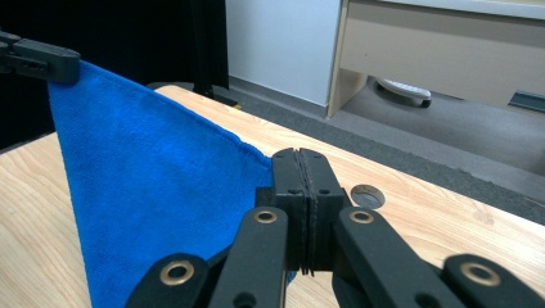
> Can you tell how far the spot at pixel (x=66, y=180) is from the camera, in centimeters? Just the number.
43
> Which is farther from the spot the photo was taken from, the spot at pixel (x=523, y=64) or the spot at pixel (x=391, y=53)?
spot at pixel (x=391, y=53)
> What is the distance between the camera and the spot at pixel (x=540, y=127), in centimeters? Just the number.
163
